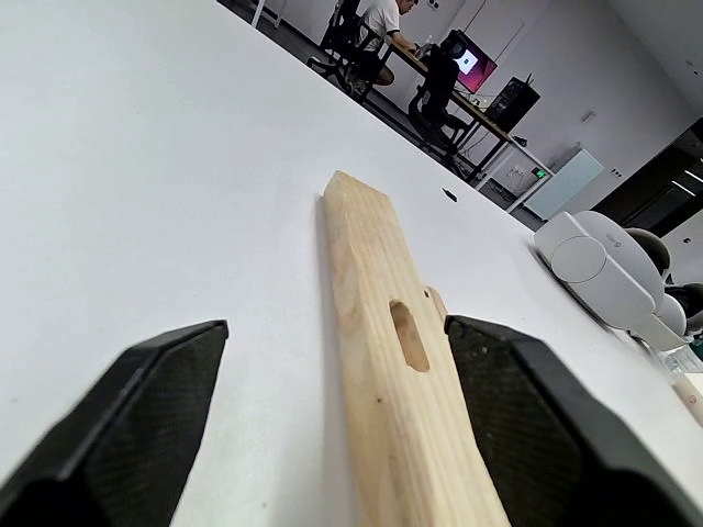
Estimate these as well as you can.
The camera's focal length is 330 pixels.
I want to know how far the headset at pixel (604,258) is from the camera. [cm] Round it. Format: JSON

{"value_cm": 40}

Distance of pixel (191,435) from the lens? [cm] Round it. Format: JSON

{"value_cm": 8}

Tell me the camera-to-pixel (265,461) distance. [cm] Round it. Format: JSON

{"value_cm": 10}

